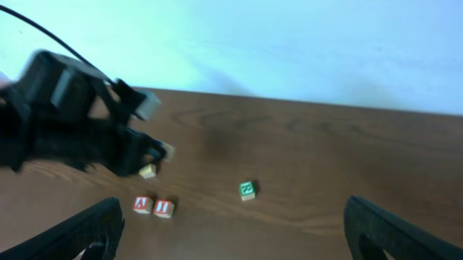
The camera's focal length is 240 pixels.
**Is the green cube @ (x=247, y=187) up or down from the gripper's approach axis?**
down

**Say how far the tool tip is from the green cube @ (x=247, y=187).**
approx 43.6 centimeters

